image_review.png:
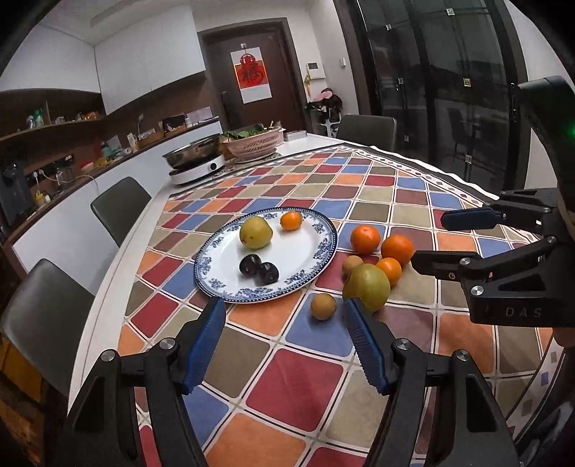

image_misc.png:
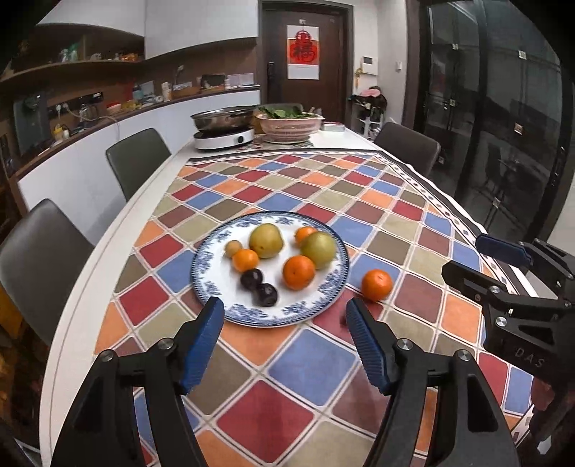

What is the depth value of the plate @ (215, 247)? 327 millimetres from the camera.
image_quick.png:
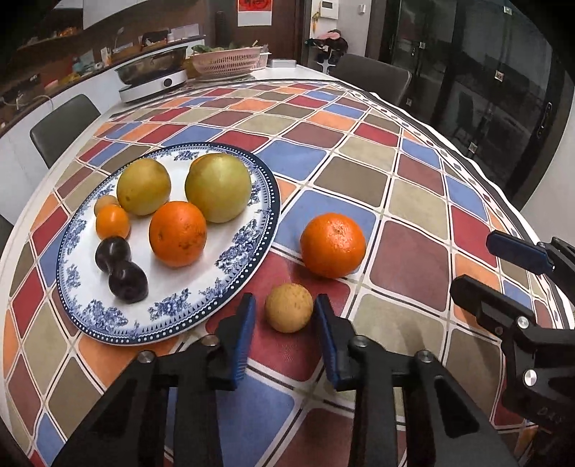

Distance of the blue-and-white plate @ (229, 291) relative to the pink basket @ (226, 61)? It's about 677 millimetres.
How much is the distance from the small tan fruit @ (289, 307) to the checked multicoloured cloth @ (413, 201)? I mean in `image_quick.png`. Around 174 millimetres, point to point.
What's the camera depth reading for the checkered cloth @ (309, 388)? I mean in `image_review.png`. It's roughly 161 millimetres from the lens.
